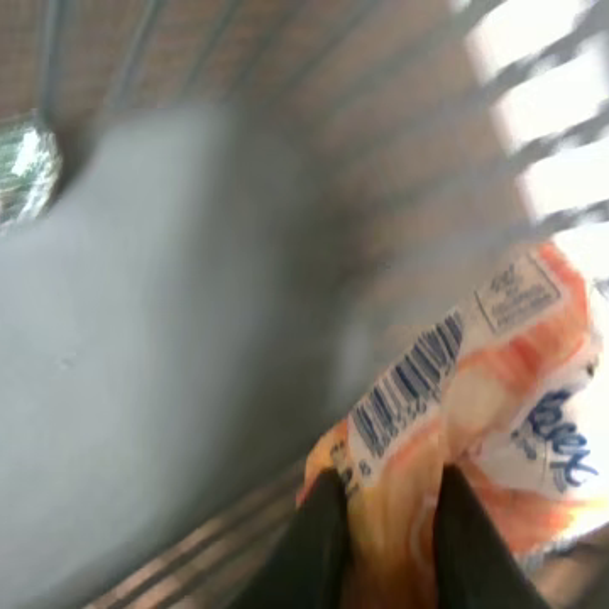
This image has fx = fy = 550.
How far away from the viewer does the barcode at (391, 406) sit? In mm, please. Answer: Around 88 mm.
